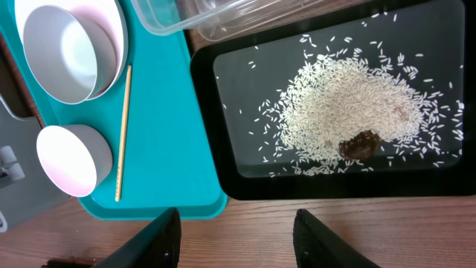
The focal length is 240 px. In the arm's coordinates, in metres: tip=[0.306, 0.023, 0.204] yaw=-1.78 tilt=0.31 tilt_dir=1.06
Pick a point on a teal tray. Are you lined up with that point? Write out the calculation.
Teal tray: pixel (171, 179)
Spot straight below the gripper: (288, 107)
Gap right in the picture ≈ -0.169 m
Gap up in the picture ≈ -0.129 m
Picture right, in the arm's axes = (cos(yaw), sin(yaw)) = (cos(-1.78), sin(-1.78)) = (-0.208, -0.978)
Picture up, in the arm's axes = (-sin(yaw), cos(yaw)) = (0.978, -0.208)
Move = gap right * picture right + gap up * picture up = -0.169 * (-0.208, -0.978) + (-0.129) * (0.978, -0.208) = (-0.091, 0.192) m
New position = tip + move = (0.306, 0.023) + (-0.091, 0.192) = (0.215, 0.215) m
Length of the move = sqrt((-0.091)^2 + 0.192^2) = 0.212 m
Lined up (within 0.02 m)? 0.212 >= 0.02, so no
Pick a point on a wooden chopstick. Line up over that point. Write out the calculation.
Wooden chopstick: pixel (129, 69)
Spot straight below the gripper: (288, 107)
Gap right in the picture ≈ -0.218 m
Gap up in the picture ≈ 0.035 m
Picture right, in the arm's axes = (cos(yaw), sin(yaw)) = (cos(-1.78), sin(-1.78)) = (-0.208, -0.978)
Picture up, in the arm's axes = (-sin(yaw), cos(yaw)) = (0.978, -0.208)
Move = gap right * picture right + gap up * picture up = -0.218 * (-0.208, -0.978) + 0.035 * (0.978, -0.208) = (0.080, 0.206) m
New position = tip + move = (0.306, 0.023) + (0.080, 0.206) = (0.386, 0.229) m
Length of the move = sqrt(0.080^2 + 0.206^2) = 0.221 m
Lined up to begin with (within 0.02 m)? 0.221 >= 0.02, so no
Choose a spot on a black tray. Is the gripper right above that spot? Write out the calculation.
Black tray: pixel (415, 181)
Spot straight below the gripper: (288, 107)
Gap right in the picture ≈ 0.140 m
Gap up in the picture ≈ -0.068 m
Picture right, in the arm's axes = (cos(yaw), sin(yaw)) = (cos(-1.78), sin(-1.78)) = (-0.208, -0.978)
Picture up, in the arm's axes = (-sin(yaw), cos(yaw)) = (0.978, -0.208)
Move = gap right * picture right + gap up * picture up = 0.140 * (-0.208, -0.978) + (-0.068) * (0.978, -0.208) = (-0.096, -0.123) m
New position = tip + move = (0.306, 0.023) + (-0.096, -0.123) = (0.210, -0.100) m
Length of the move = sqrt((-0.096)^2 + (-0.123)^2) = 0.156 m
Lined up (within 0.02 m)? 0.156 >= 0.02, so no
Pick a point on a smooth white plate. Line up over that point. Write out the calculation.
Smooth white plate: pixel (101, 10)
Spot straight below the gripper: (288, 107)
Gap right in the picture ≈ -0.248 m
Gap up in the picture ≈ 0.110 m
Picture right, in the arm's axes = (cos(yaw), sin(yaw)) = (cos(-1.78), sin(-1.78)) = (-0.208, -0.978)
Picture up, in the arm's axes = (-sin(yaw), cos(yaw)) = (0.978, -0.208)
Move = gap right * picture right + gap up * picture up = -0.248 * (-0.208, -0.978) + 0.110 * (0.978, -0.208) = (0.159, 0.220) m
New position = tip + move = (0.306, 0.023) + (0.159, 0.220) = (0.465, 0.243) m
Length of the move = sqrt(0.159^2 + 0.220^2) = 0.271 m
Lined up to begin with (within 0.02 m)? 0.271 >= 0.02, so no
